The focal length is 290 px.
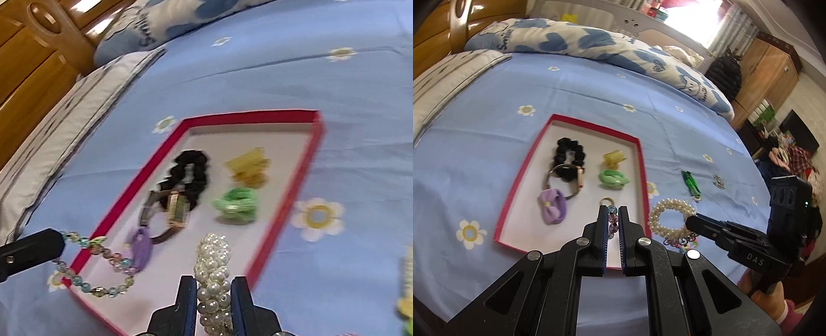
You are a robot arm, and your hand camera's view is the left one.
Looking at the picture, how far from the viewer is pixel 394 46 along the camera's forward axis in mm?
346

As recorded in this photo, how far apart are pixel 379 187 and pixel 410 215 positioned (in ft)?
0.13

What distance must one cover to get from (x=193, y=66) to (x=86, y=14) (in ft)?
2.66

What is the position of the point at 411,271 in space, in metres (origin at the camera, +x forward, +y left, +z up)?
(0.157, -0.144, -0.067)

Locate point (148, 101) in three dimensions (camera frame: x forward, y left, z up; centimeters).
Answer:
(62.6, 12.9, 14.9)

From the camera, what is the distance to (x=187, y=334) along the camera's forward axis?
0.250ft

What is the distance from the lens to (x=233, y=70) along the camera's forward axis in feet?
1.71

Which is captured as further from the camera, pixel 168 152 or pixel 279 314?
pixel 168 152

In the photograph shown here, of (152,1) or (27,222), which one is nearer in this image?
(27,222)

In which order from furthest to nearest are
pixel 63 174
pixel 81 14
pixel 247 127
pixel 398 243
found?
pixel 81 14 → pixel 63 174 → pixel 247 127 → pixel 398 243

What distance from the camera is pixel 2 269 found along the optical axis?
0.414 ft

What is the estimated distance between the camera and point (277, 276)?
210mm

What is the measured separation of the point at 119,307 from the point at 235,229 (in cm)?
14.0

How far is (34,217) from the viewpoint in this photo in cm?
52.9

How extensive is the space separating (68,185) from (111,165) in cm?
13.0

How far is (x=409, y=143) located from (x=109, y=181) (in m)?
0.42

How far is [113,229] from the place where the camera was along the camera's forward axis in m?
0.34

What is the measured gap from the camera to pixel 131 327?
9.17 inches

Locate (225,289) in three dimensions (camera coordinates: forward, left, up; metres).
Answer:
(0.112, -0.008, -0.050)

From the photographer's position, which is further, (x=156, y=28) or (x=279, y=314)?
(x=156, y=28)

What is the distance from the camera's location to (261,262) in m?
0.21

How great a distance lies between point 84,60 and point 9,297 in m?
0.99

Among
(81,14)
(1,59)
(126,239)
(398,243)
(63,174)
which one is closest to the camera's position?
(398,243)
